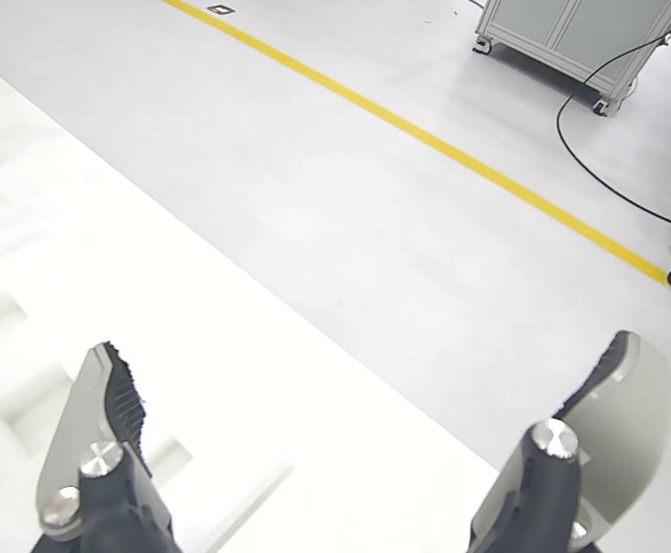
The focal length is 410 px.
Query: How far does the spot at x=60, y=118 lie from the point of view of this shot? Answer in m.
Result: 1.527
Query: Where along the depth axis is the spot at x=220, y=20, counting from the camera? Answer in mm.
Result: 2304
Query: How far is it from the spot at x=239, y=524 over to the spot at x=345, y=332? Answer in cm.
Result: 86.5
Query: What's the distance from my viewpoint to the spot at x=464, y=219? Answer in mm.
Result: 1542
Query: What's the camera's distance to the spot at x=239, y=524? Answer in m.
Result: 0.253
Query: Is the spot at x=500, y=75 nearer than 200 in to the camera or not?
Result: yes
